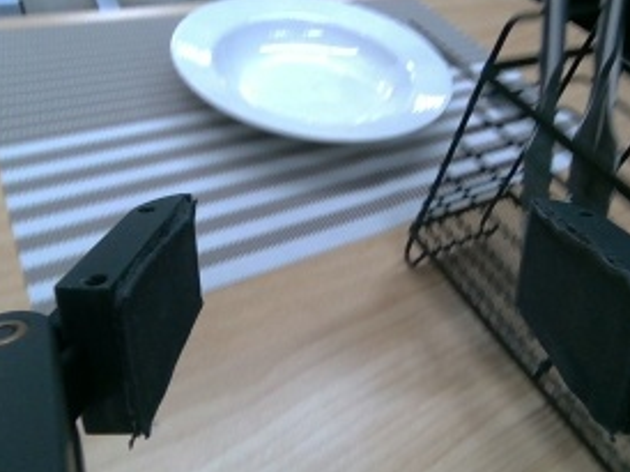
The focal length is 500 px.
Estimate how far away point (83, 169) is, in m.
0.303
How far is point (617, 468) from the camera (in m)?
0.225
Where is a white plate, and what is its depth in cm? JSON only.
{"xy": [302, 63], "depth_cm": 41.7}
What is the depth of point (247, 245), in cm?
28.2
